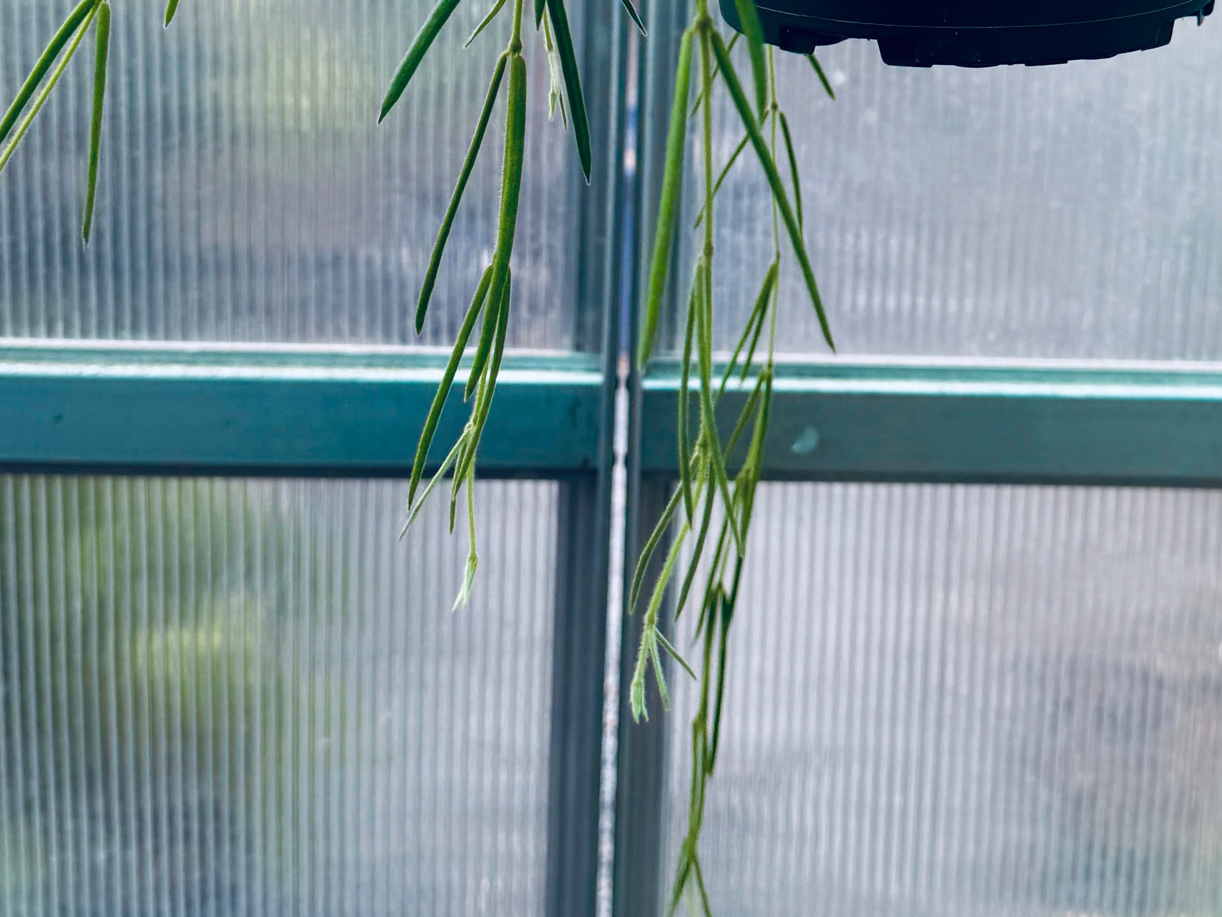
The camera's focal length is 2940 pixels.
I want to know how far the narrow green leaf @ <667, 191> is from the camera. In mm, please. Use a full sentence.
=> The narrow green leaf @ <667, 191> has a depth from the camera of 565 millimetres.
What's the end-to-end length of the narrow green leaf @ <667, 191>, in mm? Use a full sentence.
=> At its longest, the narrow green leaf @ <667, 191> measures roughly 65 millimetres.
